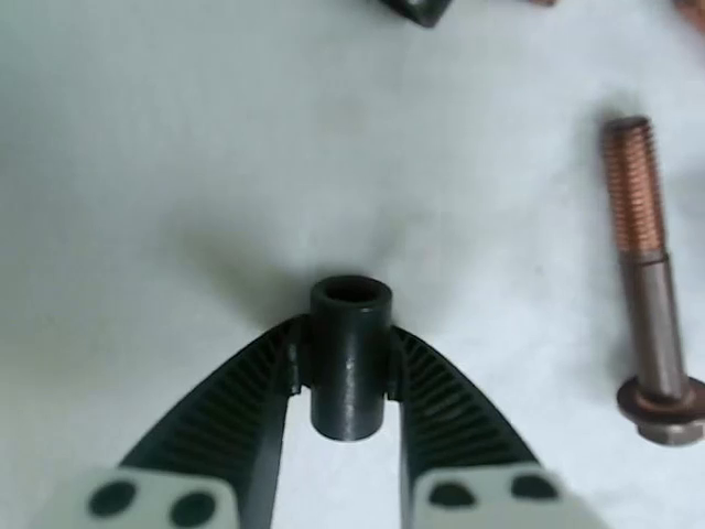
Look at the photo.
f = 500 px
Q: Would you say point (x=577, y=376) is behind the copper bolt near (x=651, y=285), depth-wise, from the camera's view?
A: Yes
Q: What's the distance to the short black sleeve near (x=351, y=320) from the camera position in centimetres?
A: 11.2
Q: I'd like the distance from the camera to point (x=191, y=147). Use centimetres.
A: 11.5
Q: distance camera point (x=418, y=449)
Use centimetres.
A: 9.0
